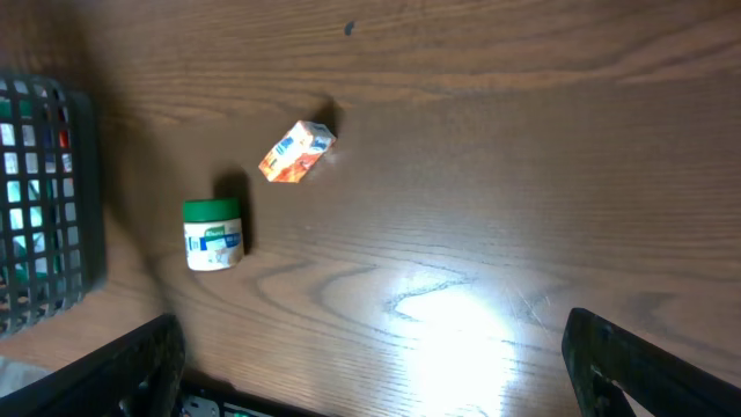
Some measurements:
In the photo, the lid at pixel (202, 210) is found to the left of the gripper.
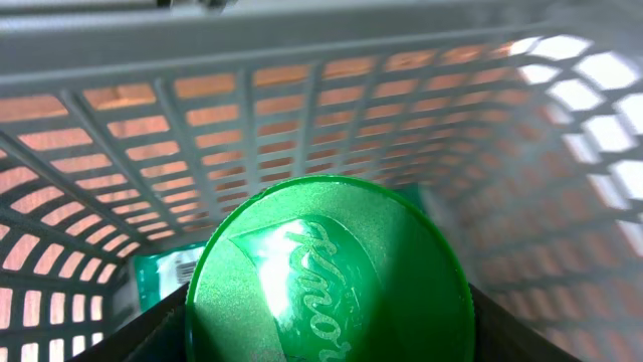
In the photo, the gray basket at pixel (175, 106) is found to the left of the gripper.
